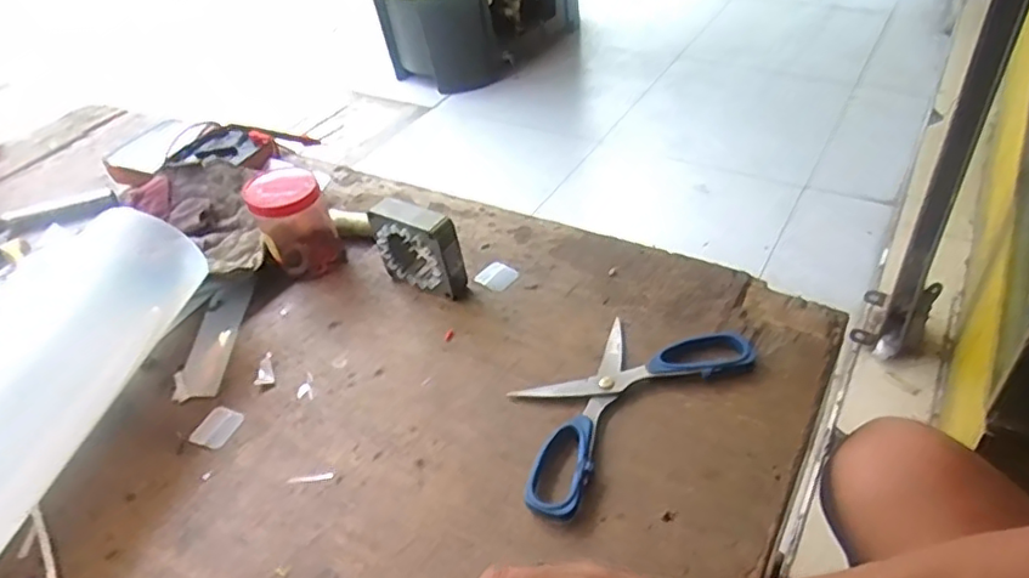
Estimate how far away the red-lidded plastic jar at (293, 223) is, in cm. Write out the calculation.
Edge pixels: (270, 170), (320, 276)
Actual size across the line of sight ≈ 10.2 cm
Size in pixels = √((320 − 270)² + (276 − 170)²) = 117 px
Focal length ≈ 680 px
Depth = focal length × actual size / size in pixels = 680 × 10.2 / 117 = 59.3 cm
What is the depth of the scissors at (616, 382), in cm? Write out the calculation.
Edge pixels: (528, 508), (739, 333)
Actual size across the line of sight ≈ 19.4 cm
Size in pixels = √((739 − 528)² + (508 − 333)²) = 274 px
Depth = focal length × actual size / size in pixels = 680 × 19.4 / 274 = 48.1 cm
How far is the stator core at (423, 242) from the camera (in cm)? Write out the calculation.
Edge pixels: (367, 211), (464, 297)
Actual size across the line of sight ≈ 10.7 cm
Size in pixels = √((464 − 367)² + (297 − 211)²) = 130 px
Depth = focal length × actual size / size in pixels = 680 × 10.7 / 130 = 56.0 cm
